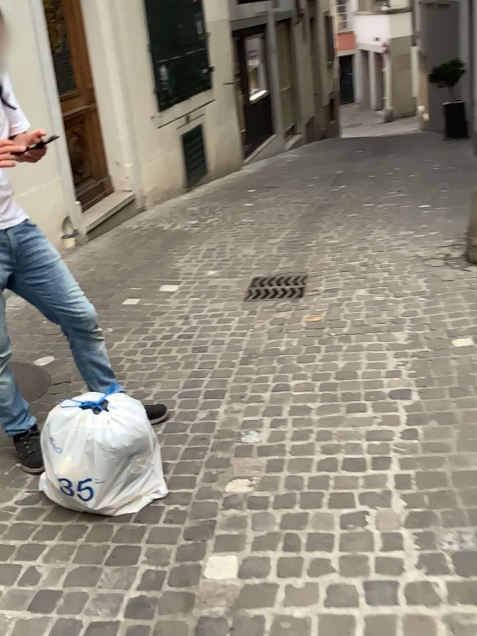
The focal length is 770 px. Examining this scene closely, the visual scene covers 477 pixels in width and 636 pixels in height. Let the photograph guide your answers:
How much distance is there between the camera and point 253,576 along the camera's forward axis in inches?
88.2

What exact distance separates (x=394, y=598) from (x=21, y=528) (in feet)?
4.08

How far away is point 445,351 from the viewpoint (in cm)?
352

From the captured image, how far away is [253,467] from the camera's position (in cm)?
280

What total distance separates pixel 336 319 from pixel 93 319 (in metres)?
1.57

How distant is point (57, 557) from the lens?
242cm

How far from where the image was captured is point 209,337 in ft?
13.4

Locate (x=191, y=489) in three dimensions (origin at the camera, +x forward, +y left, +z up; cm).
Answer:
(272, 16, -60)

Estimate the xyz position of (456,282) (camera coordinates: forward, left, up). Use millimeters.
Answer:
(4385, -1241, 202)

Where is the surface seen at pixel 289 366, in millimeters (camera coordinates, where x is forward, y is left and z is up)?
(3612, -239, -223)

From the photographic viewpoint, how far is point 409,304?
4.17 metres

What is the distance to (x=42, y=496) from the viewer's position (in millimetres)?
2732

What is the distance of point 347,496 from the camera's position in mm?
2550

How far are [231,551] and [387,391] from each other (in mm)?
1142

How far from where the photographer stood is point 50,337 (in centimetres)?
426
